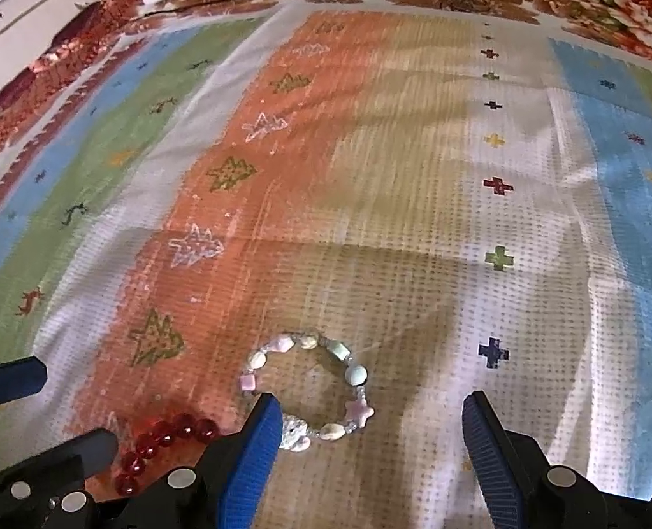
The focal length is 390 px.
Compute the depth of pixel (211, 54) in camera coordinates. 17.1 in.
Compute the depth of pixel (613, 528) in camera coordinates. 2.0 in.
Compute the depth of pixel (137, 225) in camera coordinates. 10.7 in.
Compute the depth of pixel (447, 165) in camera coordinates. 10.1 in.
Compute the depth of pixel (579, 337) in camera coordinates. 6.7 in.
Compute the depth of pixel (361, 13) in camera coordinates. 17.9 in.
